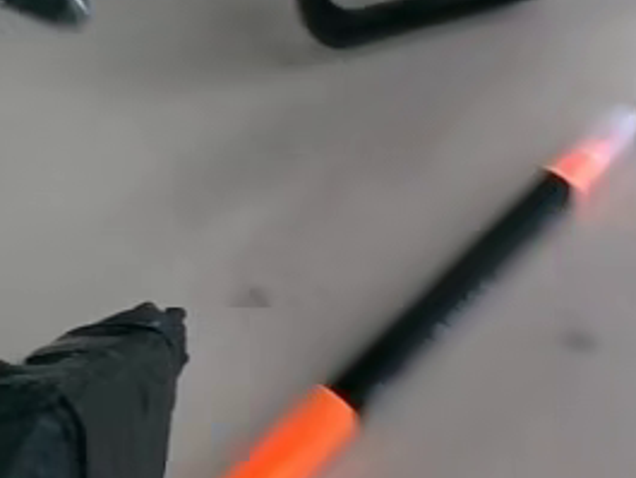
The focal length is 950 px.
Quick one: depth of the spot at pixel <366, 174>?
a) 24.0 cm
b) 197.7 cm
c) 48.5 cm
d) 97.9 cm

a

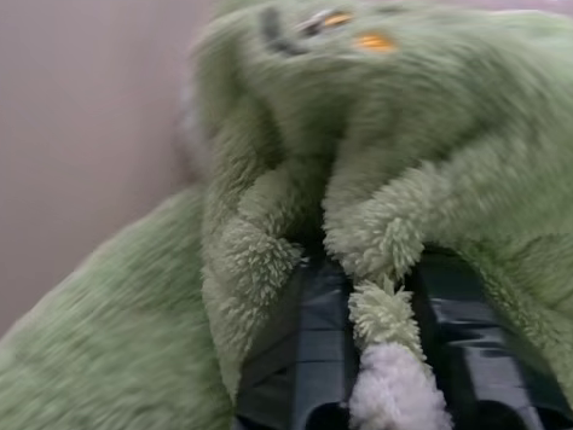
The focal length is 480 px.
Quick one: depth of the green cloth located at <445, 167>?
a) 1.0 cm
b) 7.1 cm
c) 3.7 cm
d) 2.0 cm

b

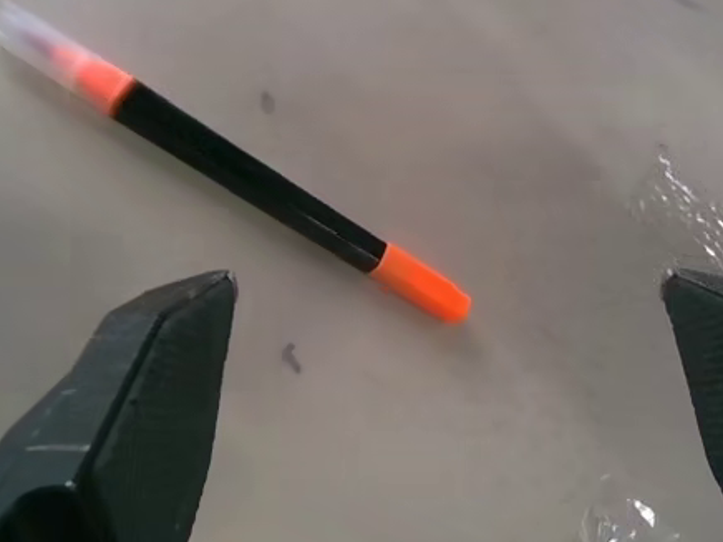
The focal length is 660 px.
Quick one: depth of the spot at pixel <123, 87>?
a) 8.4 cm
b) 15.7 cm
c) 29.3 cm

b

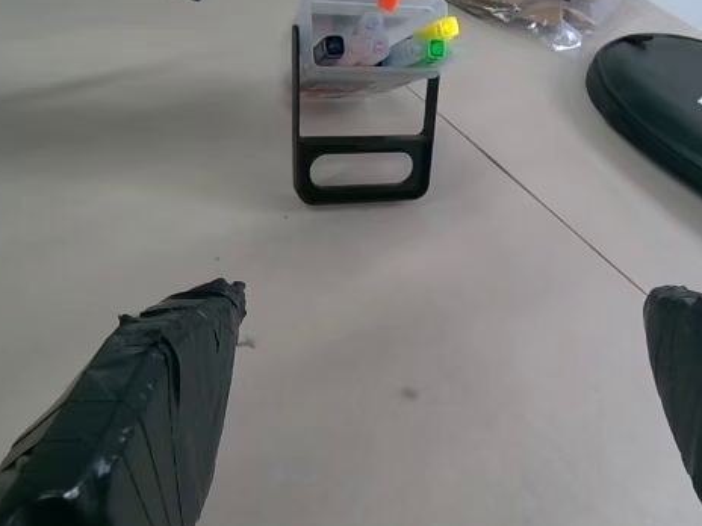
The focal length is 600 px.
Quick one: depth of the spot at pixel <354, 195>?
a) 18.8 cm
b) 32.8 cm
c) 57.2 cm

b

